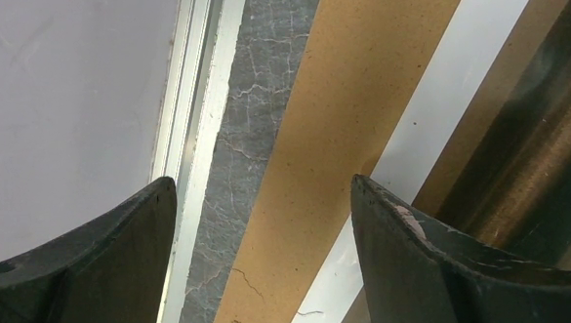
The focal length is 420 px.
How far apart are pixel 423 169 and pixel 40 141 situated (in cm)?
18.5

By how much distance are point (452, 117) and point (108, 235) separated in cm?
10.6

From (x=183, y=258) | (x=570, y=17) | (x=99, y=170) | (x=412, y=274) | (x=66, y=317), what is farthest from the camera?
(x=99, y=170)

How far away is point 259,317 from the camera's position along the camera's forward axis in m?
0.192

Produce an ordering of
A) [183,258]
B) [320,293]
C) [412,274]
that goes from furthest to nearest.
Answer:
[183,258] > [320,293] > [412,274]

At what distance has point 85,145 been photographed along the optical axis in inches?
9.24

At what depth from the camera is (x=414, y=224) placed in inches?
3.92

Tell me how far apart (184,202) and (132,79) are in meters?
0.084

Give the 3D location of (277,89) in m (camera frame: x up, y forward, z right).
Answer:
(0.029, 0.167, -0.003)

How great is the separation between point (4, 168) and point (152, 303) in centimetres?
13.4

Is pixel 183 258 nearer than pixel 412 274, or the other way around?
pixel 412 274

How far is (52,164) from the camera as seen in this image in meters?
0.222

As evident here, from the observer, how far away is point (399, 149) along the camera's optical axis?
0.479 ft

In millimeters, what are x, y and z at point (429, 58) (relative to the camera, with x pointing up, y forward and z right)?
(33, 135, 46)

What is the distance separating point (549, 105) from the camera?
0.398 ft

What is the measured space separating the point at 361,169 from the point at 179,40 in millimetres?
155

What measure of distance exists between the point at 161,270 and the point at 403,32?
0.107 metres

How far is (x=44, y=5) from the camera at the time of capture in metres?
0.184

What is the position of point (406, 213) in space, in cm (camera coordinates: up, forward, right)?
(-1.3, 10.8, 3.0)

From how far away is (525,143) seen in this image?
0.126 m

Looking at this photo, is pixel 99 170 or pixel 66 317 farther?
pixel 99 170

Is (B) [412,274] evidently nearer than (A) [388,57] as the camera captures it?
Yes

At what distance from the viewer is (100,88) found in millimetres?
228
